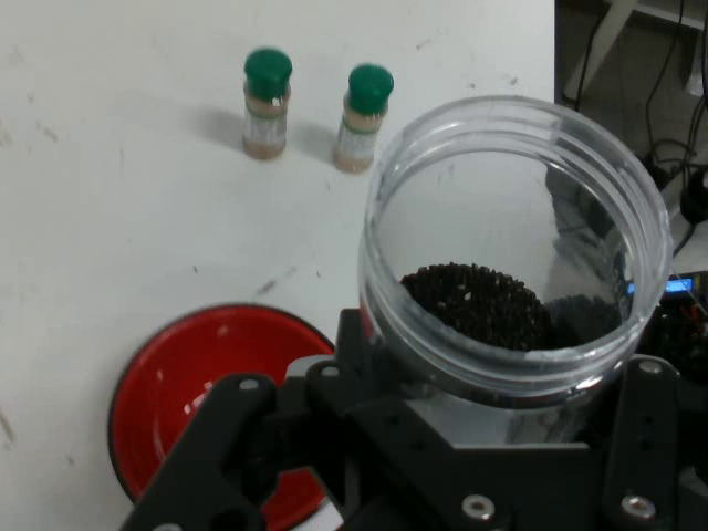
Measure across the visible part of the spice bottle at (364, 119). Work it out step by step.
Real span ≈ 3.2 cm
Opposite edges: (343, 113), (380, 124)
Apparent span = √((380 - 343)² + (124 - 113)²) = 39 px
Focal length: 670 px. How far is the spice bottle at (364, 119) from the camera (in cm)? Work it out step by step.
Distance from the camera = focal length · real span / apparent span = 670 · 3.2 / 39 = 55.0 cm
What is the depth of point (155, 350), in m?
0.437
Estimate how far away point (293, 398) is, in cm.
14.5
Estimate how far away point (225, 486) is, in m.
0.107
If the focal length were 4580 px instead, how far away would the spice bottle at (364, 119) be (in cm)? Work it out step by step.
Distance from the camera = focal length · real span / apparent span = 4580 · 3.2 / 39 = 375.8 cm
